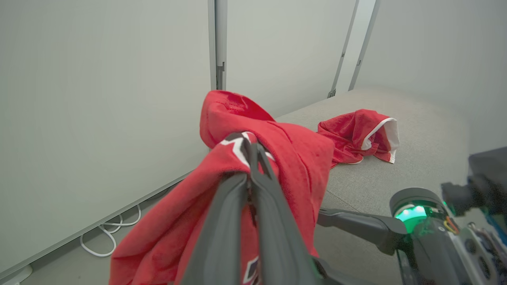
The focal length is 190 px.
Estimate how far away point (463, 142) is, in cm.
60.5
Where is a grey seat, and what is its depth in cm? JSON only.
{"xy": [430, 164], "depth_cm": 47.3}
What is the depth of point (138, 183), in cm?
65.0
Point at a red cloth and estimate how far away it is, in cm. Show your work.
Pixel: (361, 131)
Edge pixels: (356, 110), (360, 162)
Apparent size = sqrt((360 - 356)^2 + (162 - 110)^2) = 52 px
Physical size ≈ 12.3 cm
Depth = focal length * physical size / apparent size = 190 * 12.3 / 52 = 44.9 cm
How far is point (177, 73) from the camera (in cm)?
60.1
